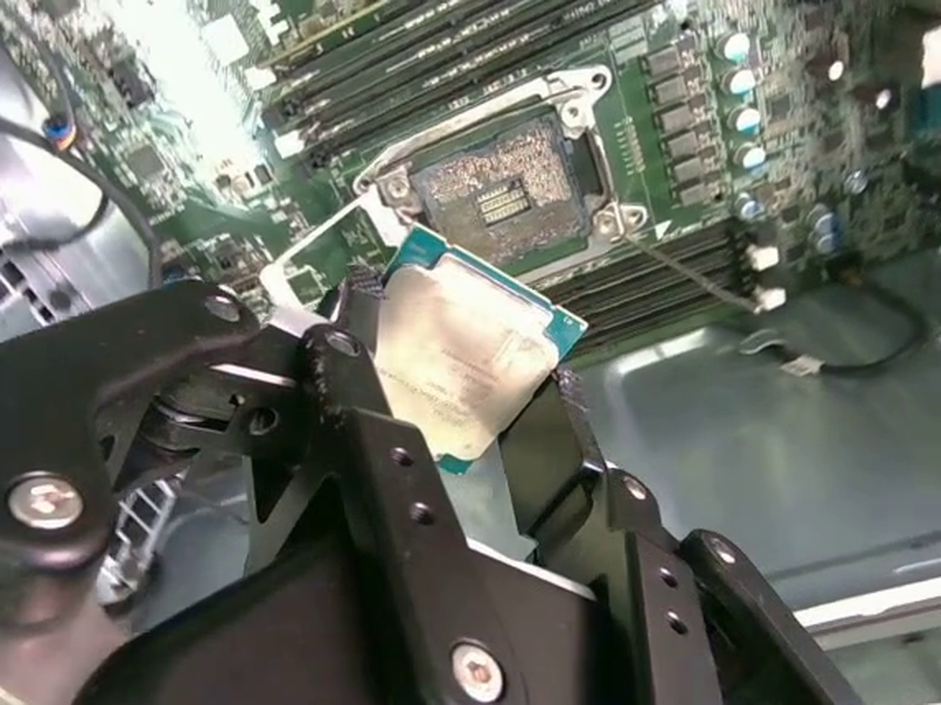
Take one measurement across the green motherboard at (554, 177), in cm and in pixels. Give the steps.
Physical size ≈ 31.2 cm
Opposite edges: (114, 177), (907, 177)
Apparent size = 907 − 114 = 793 px
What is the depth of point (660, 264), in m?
0.273
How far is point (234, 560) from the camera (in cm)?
31.3
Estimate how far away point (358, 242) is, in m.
0.274
